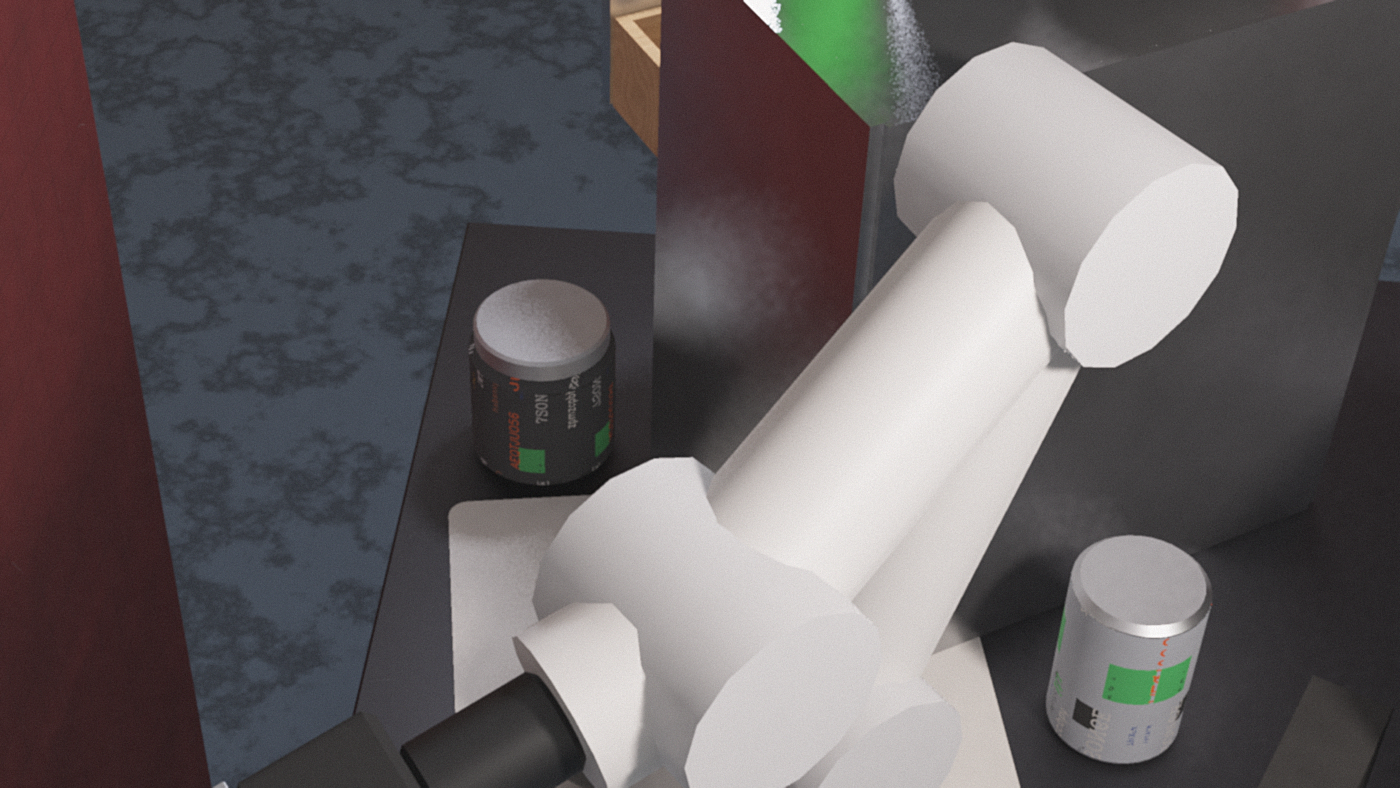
Prompt: Between the can at x=1127, y=648 and the point at x=1211, y=289, how far is it, in m? Roughly is fine. Format: JSON
Response: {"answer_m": 0.2}

Prompt: How far does the jar at x=542, y=382 lie from the point of view of this shot, in m? Roughly is fine. Format: JSON
Response: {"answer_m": 1.3}

Prompt: Depth estimate for the can at x=1127, y=648, please. Report lengths in m. Roughly is fine. Format: JSON
Response: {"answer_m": 1.2}

Prompt: Determine whether the point at x=792, y=368 or the point at x=465, y=55 is closer to the camera. Format: JSON
Response: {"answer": "point at x=792, y=368"}

Prompt: Give me the depth of the point at x=1343, y=330. Report lengths in m. Roughly is fine. Format: JSON
Response: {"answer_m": 1.3}

Prompt: Estimate the distance between the camera and the point at x=1373, y=358. Report lengths in m. Roughly is fine. Format: JSON
Response: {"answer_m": 1.5}

Prompt: If you stretched a string from the jar at x=542, y=382 straight to the point at x=792, y=368, how long would it be, in m? Roughly is fine. Format: JSON
Response: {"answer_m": 0.2}

